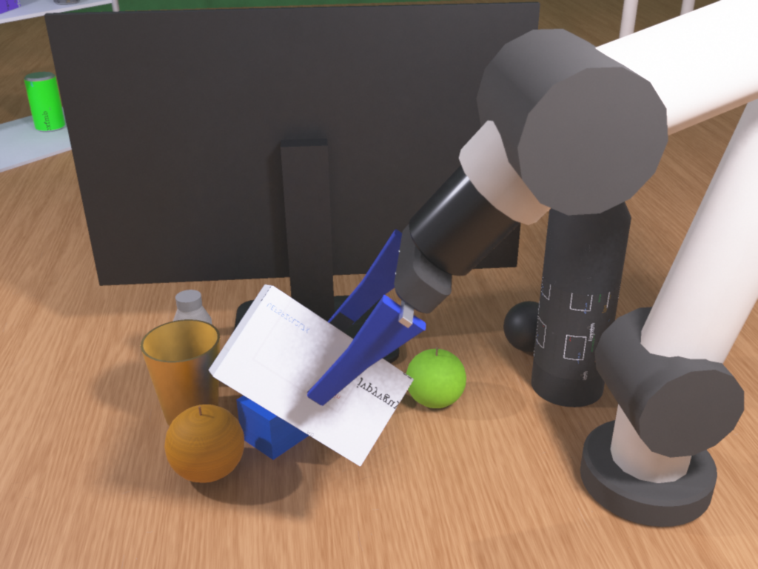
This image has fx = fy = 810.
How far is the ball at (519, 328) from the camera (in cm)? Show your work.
True size ≈ 6.0 cm
Edge pixels: (517, 349), (522, 302)
Apparent size = √((522 − 517)² + (349 − 302)²) = 47 px
Distance from the camera = focal length × true size / apparent size = 810 × 6.0 / 47 = 103.4 cm
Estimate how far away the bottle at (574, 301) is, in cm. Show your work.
True size ≈ 8.6 cm
Edge pixels: (539, 298), (617, 306)
Apparent size = √((617 − 539)² + (306 − 298)²) = 78 px
Distance from the camera = focal length × true size / apparent size = 810 × 8.6 / 78 = 89.3 cm
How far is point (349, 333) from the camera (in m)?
1.087
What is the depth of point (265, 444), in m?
0.883
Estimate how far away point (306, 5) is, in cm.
313.9
